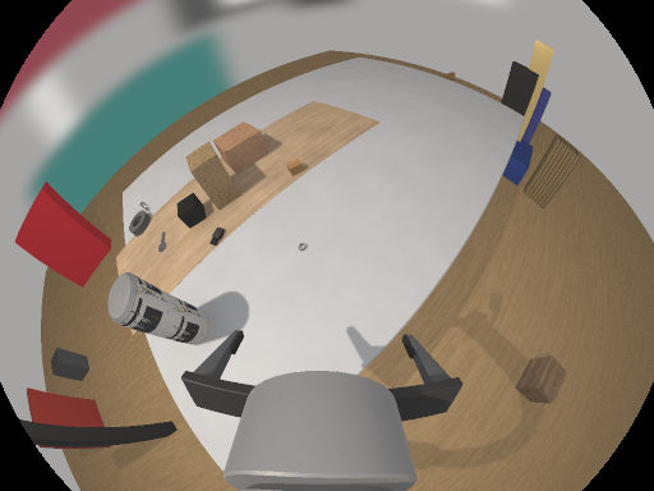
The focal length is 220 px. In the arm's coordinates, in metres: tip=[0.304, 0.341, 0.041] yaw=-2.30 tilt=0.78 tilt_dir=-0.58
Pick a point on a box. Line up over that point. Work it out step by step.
Box: at (212, 175)
Going straight down, the gripper lands at: (337, 347)
Error right in the image ≈ -0.187 m
Error up in the image ≈ 0.224 m
Image right, in the arm's axes = (cos(yaw), sin(yaw)) = (cos(-2.30), sin(-2.30)) = (-0.666, -0.746)
Image up, in the arm's axes = (-sin(yaw), cos(yaw)) = (0.746, -0.666)
Move = error right · image right + error up · image up = -0.187 · (-0.666, -0.746) + 0.224 · (0.746, -0.666) = (0.292, -0.010) m
Target = tip + move = (0.304, 0.341) + (0.292, -0.010) = (0.596, 0.331) m
Distance to move = √(0.292² + (-0.010)²) = 0.292 m
Lined up to begin with (within 0.02 m)? 0.292 ≥ 0.02, so no
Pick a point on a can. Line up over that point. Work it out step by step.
Can: at (155, 311)
Going straight down, the gripper lands at: (337, 347)
Error right in the image ≈ -0.169 m
Error up in the image ≈ 0.007 m
Image right, in the arm's axes = (cos(yaw), sin(yaw)) = (cos(-2.30), sin(-2.30)) = (-0.666, -0.746)
Image up, in the arm's axes = (-sin(yaw), cos(yaw)) = (0.746, -0.666)
Move = error right · image right + error up · image up = -0.169 · (-0.666, -0.746) + 0.007 · (0.746, -0.666) = (0.118, 0.121) m
Target = tip + move = (0.304, 0.341) + (0.118, 0.121) = (0.422, 0.462) m
Distance to move = √(0.118² + 0.121²) = 0.169 m
Lined up to begin with (within 0.02 m)? 0.169 ≥ 0.02, so no
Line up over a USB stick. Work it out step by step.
USB stick: at (217, 235)
Going straight down, the gripper lands at: (337, 347)
Error right in the image ≈ -0.186 m
Error up in the image ≈ 0.151 m
Image right, in the arm's axes = (cos(yaw), sin(yaw)) = (cos(-2.30), sin(-2.30)) = (-0.666, -0.746)
Image up, in the arm's axes = (-sin(yaw), cos(yaw)) = (0.746, -0.666)
Move = error right · image right + error up · image up = -0.186 · (-0.666, -0.746) + 0.151 · (0.746, -0.666) = (0.237, 0.038) m
Target = tip + move = (0.304, 0.341) + (0.237, 0.038) = (0.541, 0.379) m
Distance to move = √(0.237² + 0.038²) = 0.240 m
Lined up to begin with (within 0.02 m)? 0.240 ≥ 0.02, so no
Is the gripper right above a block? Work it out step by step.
Block: at (295, 166)
Going straight down, the gripper lands at: (337, 347)
Error right in the image ≈ -0.069 m
Error up in the image ≈ 0.277 m
Image right, in the arm's axes = (cos(yaw), sin(yaw)) = (cos(-2.30), sin(-2.30)) = (-0.666, -0.746)
Image up, in the arm's axes = (-sin(yaw), cos(yaw)) = (0.746, -0.666)
Move = error right · image right + error up · image up = -0.069 · (-0.666, -0.746) + 0.277 · (0.746, -0.666) = (0.253, -0.133) m
Target = tip + move = (0.304, 0.341) + (0.253, -0.133) = (0.557, 0.208) m
Distance to move = √(0.253² + (-0.133)²) = 0.286 m
Lined up (within 0.02 m)? 0.286 ≥ 0.02, so no
